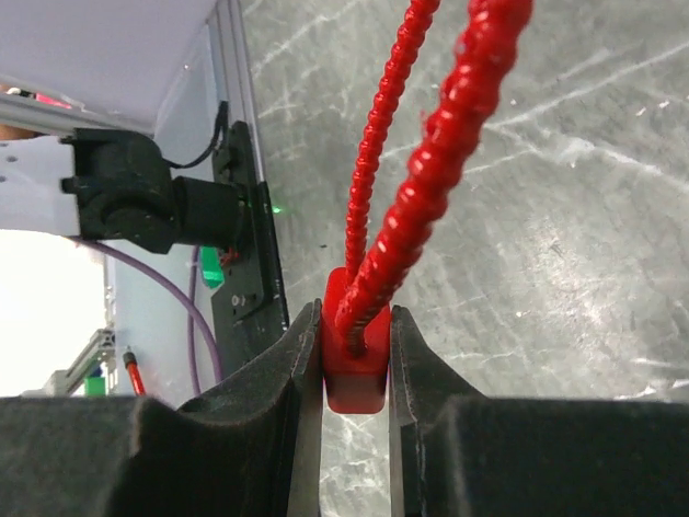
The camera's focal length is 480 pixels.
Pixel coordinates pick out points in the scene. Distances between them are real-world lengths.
The distance of point (328, 206) from point (273, 197) is about 9 centimeters.
Point (366, 95) and point (357, 378) sit about 30 centimeters from each other.
Looking at point (328, 206) and point (357, 378), the one further back is point (328, 206).
Along the camera's viewing axis, point (273, 197) is 44 centimeters out.
The nearer to the camera, of point (366, 95) and point (117, 357), is point (366, 95).
